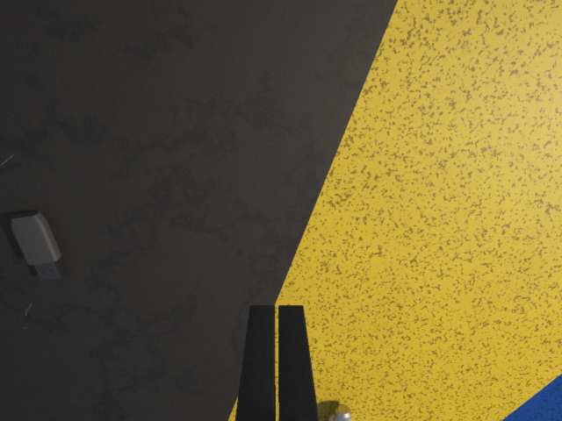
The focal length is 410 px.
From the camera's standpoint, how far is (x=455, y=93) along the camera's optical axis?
0.211 metres

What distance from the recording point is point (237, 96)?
0.684ft

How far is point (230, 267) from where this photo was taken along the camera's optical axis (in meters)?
0.250

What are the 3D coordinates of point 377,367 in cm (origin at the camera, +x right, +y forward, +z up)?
(6.6, 28.6, -10.9)

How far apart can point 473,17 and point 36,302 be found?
0.290m

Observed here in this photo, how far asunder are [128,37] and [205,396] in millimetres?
235

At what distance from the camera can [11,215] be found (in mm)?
232

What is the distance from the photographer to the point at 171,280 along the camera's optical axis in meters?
0.252

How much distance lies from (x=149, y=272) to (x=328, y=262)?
0.354ft

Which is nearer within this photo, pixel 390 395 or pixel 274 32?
pixel 274 32

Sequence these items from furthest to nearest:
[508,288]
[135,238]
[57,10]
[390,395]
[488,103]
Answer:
[390,395] → [508,288] → [135,238] → [488,103] → [57,10]

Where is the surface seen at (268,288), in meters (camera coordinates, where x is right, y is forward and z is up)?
(-0.008, 0.256, -0.049)

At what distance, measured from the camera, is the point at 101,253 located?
24.3 centimetres

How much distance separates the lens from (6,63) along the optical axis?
199 millimetres

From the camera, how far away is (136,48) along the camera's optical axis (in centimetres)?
19.8

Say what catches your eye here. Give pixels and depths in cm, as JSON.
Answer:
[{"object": "USB stick", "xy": [38, 244], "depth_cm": 23.1}]

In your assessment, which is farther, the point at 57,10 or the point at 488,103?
the point at 488,103
